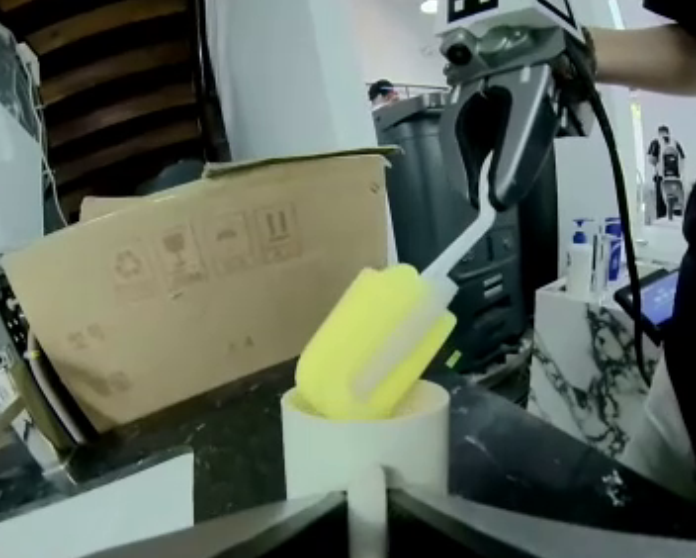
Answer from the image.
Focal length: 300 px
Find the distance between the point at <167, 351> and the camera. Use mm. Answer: 350
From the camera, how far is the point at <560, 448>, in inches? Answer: 6.7
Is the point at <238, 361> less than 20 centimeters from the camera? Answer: Nope
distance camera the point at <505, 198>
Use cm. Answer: 18.1
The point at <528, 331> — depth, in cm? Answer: 109.9
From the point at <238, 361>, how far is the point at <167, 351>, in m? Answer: 0.098
